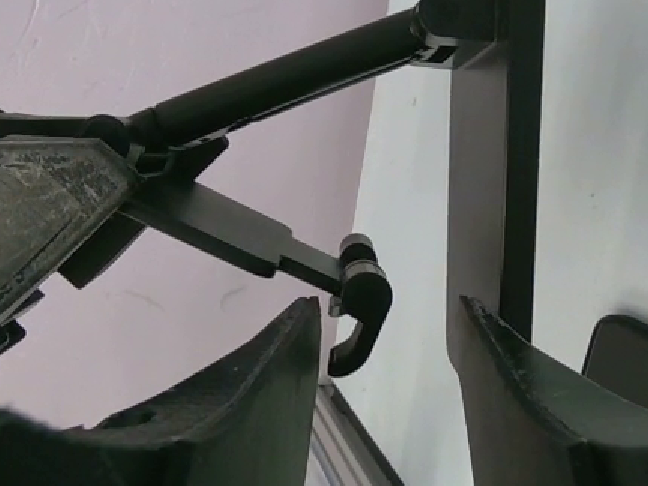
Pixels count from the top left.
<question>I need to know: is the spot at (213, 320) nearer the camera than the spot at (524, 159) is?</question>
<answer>no</answer>
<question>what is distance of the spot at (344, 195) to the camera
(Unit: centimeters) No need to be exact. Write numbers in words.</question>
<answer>seventy centimetres</answer>
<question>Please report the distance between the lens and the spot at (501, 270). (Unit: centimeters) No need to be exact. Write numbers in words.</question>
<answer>fourteen centimetres</answer>
